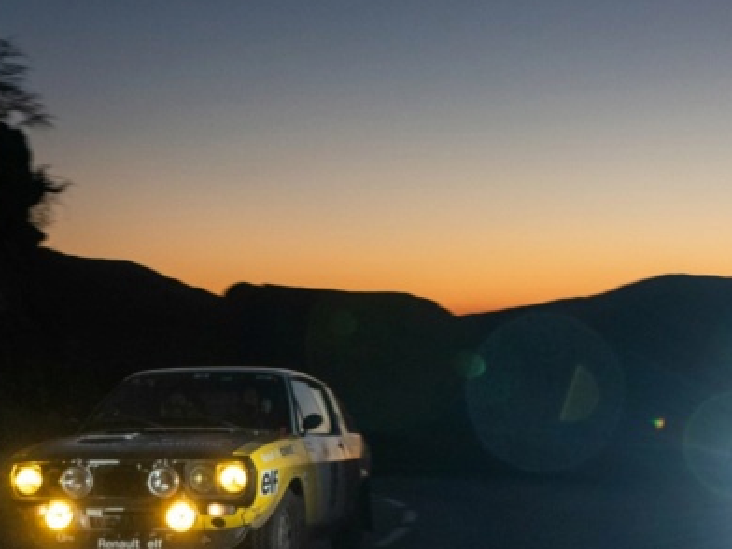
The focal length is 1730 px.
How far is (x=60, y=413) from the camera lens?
65.4ft

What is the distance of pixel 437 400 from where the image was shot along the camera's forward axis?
7664 centimetres

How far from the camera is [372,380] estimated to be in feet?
259

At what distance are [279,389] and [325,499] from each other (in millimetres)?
995

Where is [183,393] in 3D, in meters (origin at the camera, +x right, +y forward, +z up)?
(-1.55, 14.68, -1.01)

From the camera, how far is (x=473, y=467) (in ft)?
129

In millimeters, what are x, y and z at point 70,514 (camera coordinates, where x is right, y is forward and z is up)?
(-2111, 12279, -1711)

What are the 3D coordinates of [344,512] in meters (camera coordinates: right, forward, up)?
(-0.19, 15.21, -2.10)

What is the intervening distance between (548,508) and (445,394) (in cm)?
5486

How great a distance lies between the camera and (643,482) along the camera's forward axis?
106 ft

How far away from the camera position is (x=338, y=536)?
51.0ft

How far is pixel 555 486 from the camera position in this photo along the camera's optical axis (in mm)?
29980

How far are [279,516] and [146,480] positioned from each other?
118 centimetres

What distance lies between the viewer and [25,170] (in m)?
22.2

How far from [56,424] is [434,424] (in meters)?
46.1

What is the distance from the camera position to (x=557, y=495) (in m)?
26.7
